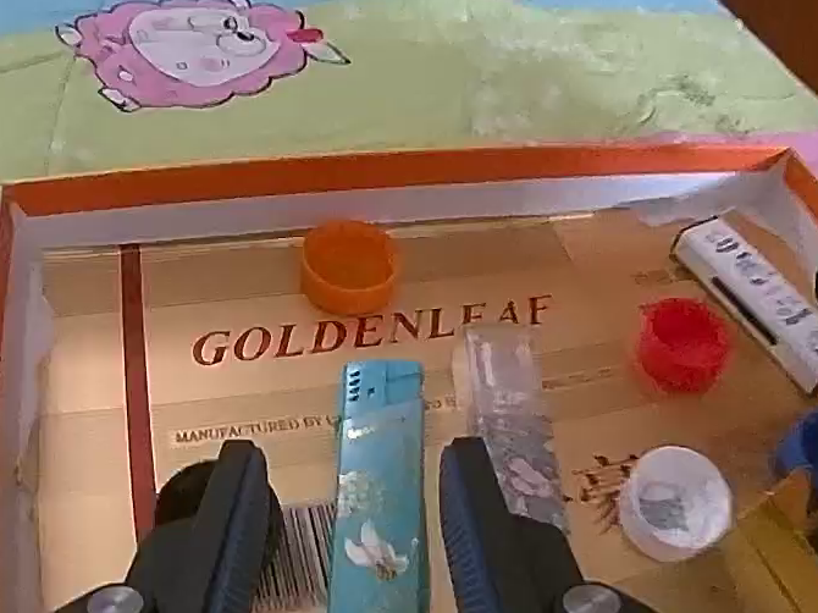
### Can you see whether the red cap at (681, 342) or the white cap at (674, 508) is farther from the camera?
red cap

